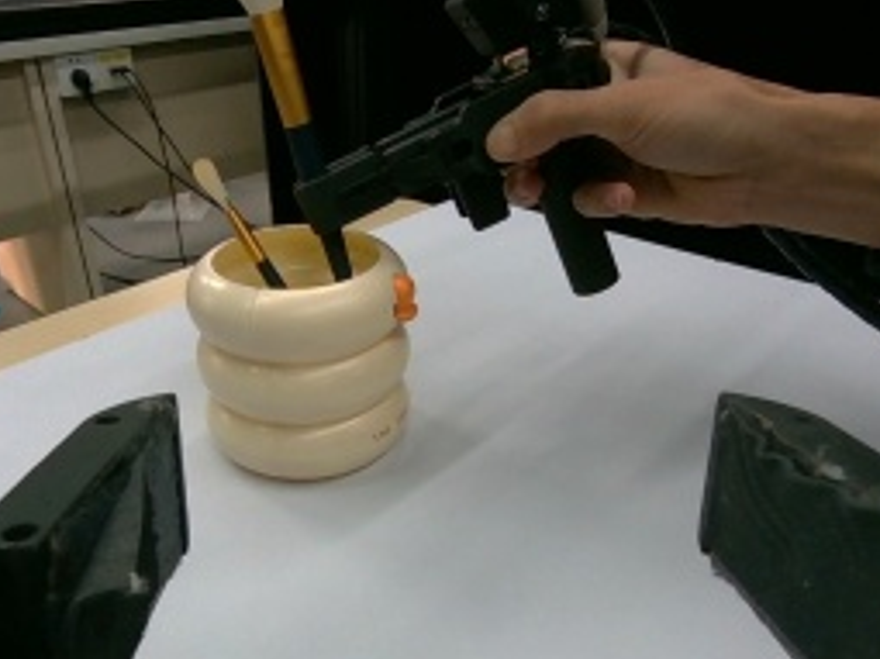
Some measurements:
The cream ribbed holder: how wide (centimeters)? 9.8 cm
